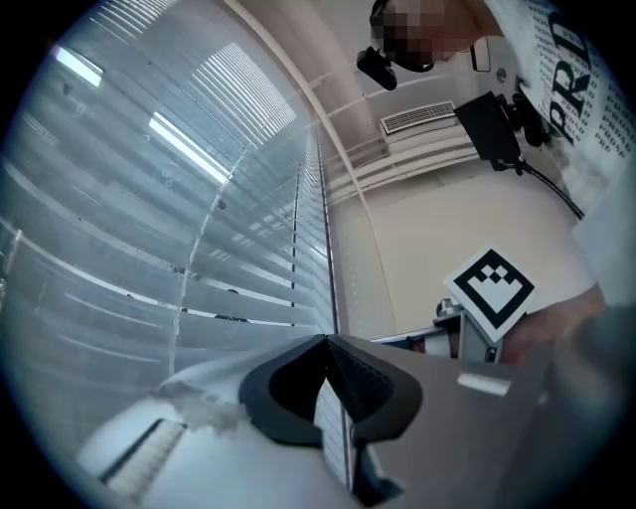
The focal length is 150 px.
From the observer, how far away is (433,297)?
1206 mm

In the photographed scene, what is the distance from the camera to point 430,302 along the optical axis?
3.936 ft

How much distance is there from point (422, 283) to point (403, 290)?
203mm

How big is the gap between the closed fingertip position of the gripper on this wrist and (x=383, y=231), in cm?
185.0

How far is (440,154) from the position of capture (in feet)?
4.422

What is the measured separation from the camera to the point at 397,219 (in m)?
1.744

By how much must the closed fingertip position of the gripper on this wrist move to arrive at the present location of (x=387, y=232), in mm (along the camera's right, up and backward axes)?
(804, 328, -1620)

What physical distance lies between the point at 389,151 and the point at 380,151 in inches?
11.50

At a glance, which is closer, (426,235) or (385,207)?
(426,235)

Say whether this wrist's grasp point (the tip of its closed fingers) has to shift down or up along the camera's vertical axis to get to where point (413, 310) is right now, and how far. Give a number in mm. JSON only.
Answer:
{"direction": "down", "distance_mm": 477}

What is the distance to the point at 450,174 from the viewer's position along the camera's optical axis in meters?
1.624

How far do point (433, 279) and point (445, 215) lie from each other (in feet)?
2.720

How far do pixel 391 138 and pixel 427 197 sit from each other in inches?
34.68

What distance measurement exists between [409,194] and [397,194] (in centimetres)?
18.0

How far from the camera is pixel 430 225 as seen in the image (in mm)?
1502

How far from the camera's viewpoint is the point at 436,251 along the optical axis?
1.364 m

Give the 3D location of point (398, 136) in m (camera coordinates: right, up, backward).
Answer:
(0.900, 1.354, -1.343)

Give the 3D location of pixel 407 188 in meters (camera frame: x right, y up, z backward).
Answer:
(1.247, 0.946, -1.865)

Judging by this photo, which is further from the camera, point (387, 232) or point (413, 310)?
point (387, 232)

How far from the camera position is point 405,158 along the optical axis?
4.672 feet

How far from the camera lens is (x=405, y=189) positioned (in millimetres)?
1873

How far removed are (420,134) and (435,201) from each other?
0.837 metres

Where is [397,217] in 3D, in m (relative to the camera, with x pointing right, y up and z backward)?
(0.980, 0.474, -1.748)

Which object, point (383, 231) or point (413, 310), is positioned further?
point (383, 231)
